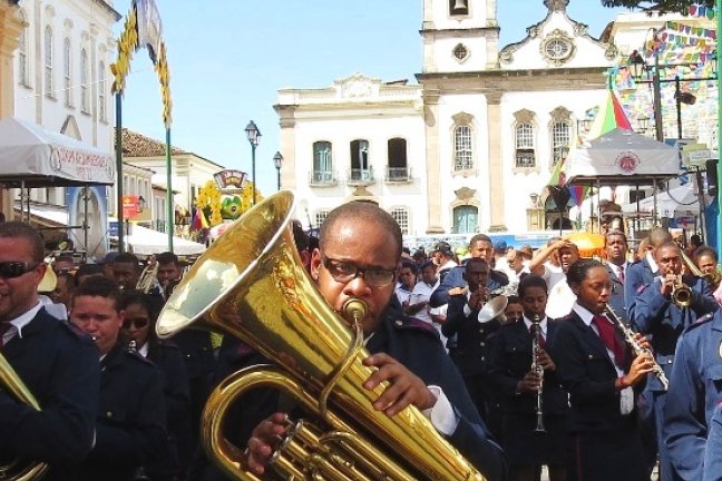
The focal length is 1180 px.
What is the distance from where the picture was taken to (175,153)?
66.9 m

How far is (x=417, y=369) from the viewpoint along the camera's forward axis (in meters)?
3.09

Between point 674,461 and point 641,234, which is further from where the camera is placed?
point 641,234

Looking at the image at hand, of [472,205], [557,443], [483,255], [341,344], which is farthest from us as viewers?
[472,205]

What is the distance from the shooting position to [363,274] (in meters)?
2.92

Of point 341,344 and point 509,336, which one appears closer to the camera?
point 341,344

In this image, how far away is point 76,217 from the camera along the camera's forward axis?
20530 mm

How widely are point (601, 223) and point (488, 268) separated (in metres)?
13.7

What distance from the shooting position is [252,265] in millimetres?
2688

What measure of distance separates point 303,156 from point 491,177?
38.4 ft

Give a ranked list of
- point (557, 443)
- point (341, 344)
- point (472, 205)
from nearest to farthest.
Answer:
1. point (341, 344)
2. point (557, 443)
3. point (472, 205)

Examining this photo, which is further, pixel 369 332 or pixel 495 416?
pixel 495 416

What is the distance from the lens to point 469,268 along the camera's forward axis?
30.5ft

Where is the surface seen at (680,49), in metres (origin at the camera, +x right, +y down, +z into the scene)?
(6.46, -3.87, 24.46)

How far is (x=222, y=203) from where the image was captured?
48.4 metres

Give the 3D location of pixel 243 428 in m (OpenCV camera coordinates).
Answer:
(-0.30, 0.48, 2.98)

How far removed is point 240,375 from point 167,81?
55.7 feet

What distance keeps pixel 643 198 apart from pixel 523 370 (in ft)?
62.5

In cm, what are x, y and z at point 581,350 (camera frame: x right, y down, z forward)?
(115, 57, 624)

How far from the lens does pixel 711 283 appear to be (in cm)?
1023

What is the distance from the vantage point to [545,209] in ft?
203

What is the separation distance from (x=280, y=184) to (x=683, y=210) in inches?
1761

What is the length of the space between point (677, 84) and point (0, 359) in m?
21.8
